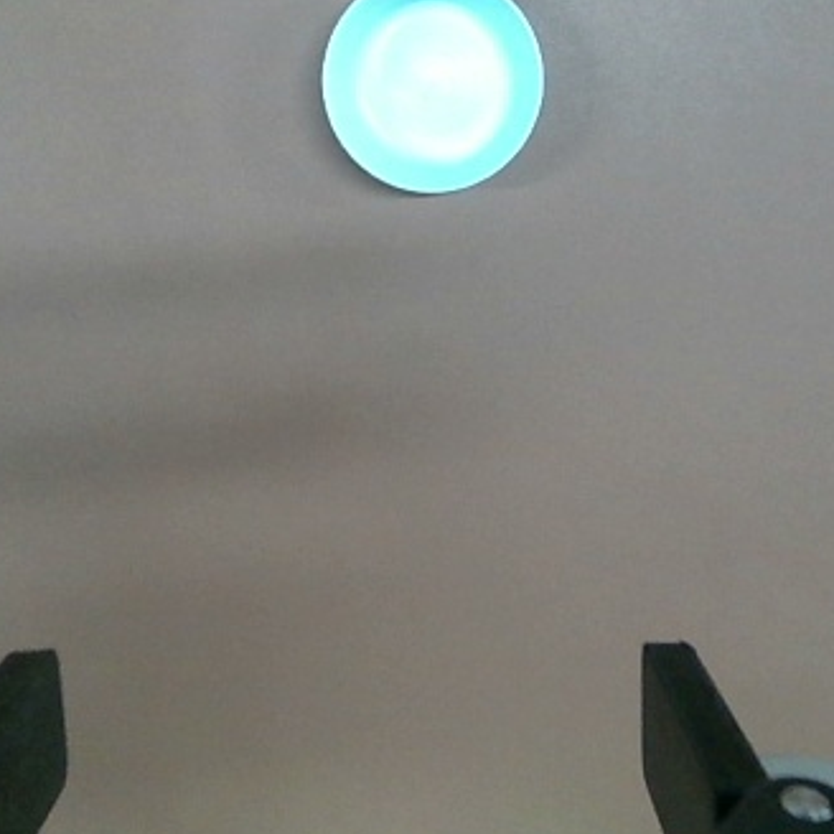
Query: distance from fingertips to the light blue bowl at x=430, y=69 (centimetres)? Just the number.
Result: 44.8
